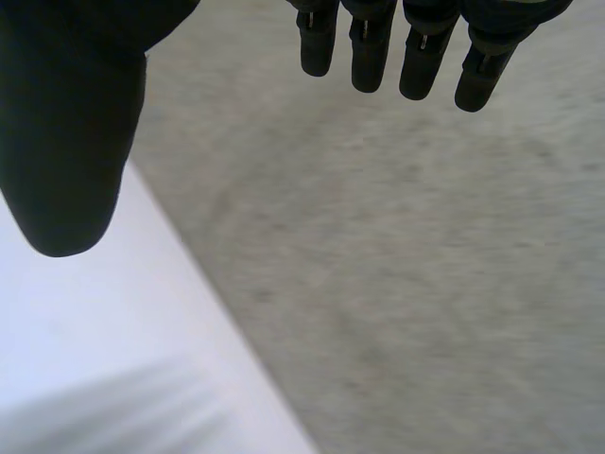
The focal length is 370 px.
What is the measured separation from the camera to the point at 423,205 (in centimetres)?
60.3

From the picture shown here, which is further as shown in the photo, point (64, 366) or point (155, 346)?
point (155, 346)

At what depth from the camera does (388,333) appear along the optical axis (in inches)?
22.97

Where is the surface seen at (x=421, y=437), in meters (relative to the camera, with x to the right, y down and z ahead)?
(0.181, 0.317, 0.548)

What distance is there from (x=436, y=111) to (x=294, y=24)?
1.067ft

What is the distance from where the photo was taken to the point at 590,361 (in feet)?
1.686

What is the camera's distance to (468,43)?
0.631 meters

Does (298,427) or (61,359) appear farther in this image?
(298,427)

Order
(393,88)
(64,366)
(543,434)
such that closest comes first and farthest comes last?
(64,366)
(543,434)
(393,88)

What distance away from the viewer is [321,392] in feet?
1.942

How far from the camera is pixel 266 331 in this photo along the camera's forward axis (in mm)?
630

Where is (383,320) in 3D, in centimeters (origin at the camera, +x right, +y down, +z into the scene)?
(13.3, 15.2, 58.8)

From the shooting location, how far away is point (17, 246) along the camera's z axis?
33.7cm

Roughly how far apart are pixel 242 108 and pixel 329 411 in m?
0.557

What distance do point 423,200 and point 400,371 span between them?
0.270 m

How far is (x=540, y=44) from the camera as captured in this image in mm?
603

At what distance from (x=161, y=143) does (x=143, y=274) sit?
349mm

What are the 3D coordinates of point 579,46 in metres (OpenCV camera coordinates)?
(0.447, -0.282, 0.588)

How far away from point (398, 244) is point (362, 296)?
0.102m

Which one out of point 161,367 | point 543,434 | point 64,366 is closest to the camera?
point 64,366

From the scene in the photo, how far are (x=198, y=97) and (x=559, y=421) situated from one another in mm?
802

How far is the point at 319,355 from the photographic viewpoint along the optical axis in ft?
1.977

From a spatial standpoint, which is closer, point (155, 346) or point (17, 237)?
point (17, 237)
